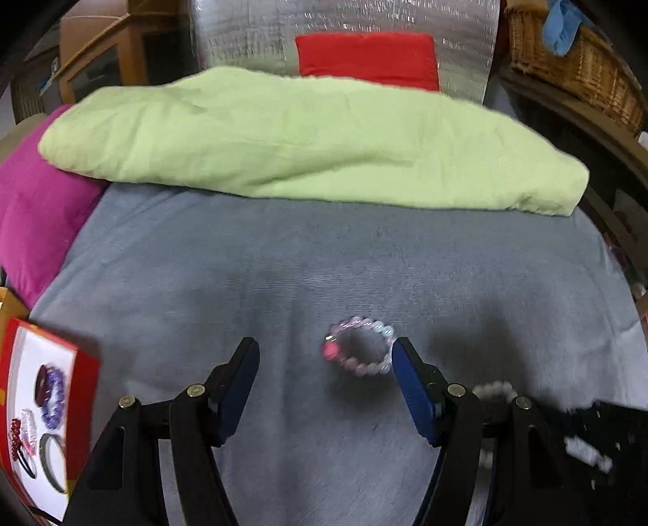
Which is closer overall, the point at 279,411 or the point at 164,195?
the point at 279,411

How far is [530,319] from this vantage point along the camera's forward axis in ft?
0.539

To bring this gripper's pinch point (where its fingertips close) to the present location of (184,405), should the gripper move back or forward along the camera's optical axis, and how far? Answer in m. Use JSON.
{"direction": "back", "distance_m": 0.068}

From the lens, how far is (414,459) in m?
0.112

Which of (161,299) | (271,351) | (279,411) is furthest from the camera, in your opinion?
(161,299)

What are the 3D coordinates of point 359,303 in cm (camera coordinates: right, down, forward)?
(2.7, 1.9, 18.1)

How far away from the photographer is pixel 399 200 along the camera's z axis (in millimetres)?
252

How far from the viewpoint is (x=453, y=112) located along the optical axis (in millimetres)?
263

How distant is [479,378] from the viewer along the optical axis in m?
0.140

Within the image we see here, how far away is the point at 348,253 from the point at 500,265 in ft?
0.511

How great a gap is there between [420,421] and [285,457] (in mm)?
91

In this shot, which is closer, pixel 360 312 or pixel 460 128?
pixel 360 312

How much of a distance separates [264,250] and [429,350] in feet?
0.514

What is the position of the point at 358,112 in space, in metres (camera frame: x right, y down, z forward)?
(0.039, -0.183, 0.230)

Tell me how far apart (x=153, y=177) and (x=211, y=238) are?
0.118m

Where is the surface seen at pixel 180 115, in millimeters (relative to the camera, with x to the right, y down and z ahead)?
(-158, -179, 197)

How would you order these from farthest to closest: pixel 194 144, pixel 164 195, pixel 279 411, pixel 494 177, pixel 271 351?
pixel 164 195
pixel 494 177
pixel 194 144
pixel 271 351
pixel 279 411

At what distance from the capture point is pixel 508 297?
0.180 metres

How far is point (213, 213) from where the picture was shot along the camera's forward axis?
0.248 metres

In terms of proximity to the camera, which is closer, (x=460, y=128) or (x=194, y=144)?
(x=194, y=144)

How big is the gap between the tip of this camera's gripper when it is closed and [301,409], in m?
0.048

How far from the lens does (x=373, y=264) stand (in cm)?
20.4

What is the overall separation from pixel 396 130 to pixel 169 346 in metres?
0.308

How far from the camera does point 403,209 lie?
0.252 m

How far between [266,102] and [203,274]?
19.7 centimetres

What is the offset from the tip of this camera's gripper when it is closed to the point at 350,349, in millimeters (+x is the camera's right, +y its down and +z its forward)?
(18, 12, 29)

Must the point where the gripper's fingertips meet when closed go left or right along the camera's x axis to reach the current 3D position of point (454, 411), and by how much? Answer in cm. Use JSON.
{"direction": "right", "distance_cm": 4.3}
